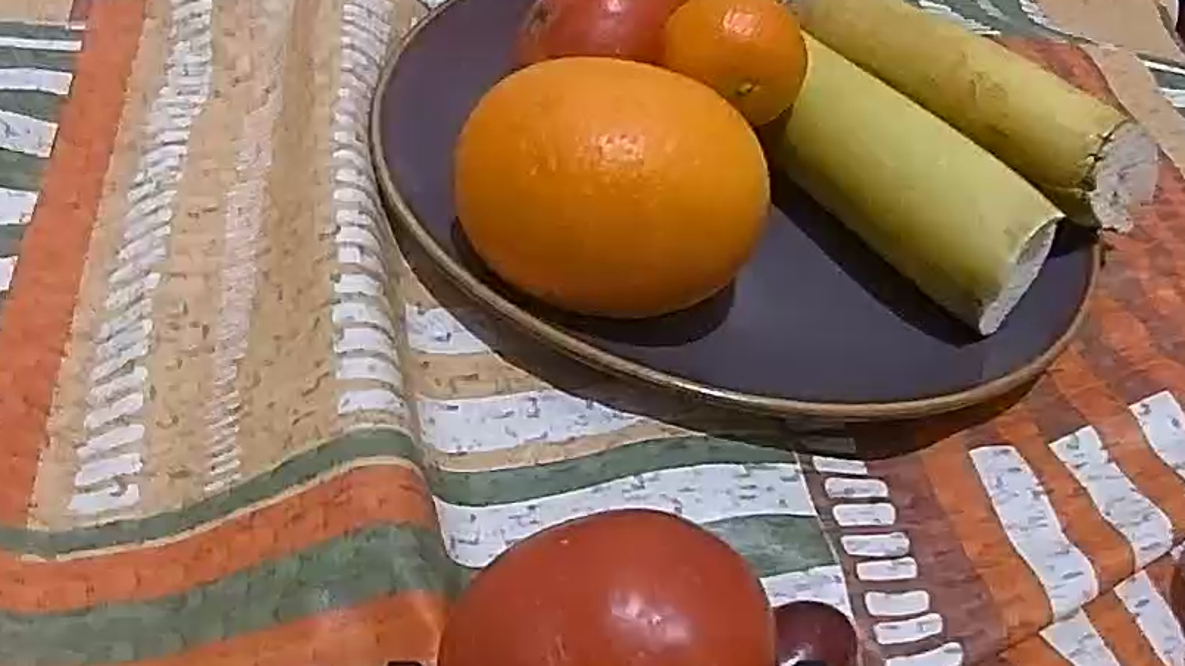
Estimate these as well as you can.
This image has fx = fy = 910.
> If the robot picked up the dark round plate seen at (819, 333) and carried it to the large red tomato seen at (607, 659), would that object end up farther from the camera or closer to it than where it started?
closer
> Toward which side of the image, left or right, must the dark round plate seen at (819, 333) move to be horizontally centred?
left
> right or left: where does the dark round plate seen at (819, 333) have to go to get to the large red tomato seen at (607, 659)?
left
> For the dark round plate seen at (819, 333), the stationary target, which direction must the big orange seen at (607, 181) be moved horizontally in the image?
right
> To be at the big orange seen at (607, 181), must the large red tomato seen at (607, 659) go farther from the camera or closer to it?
farther
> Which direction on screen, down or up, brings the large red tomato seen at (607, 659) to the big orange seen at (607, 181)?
up
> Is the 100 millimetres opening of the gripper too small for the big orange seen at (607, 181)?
nope
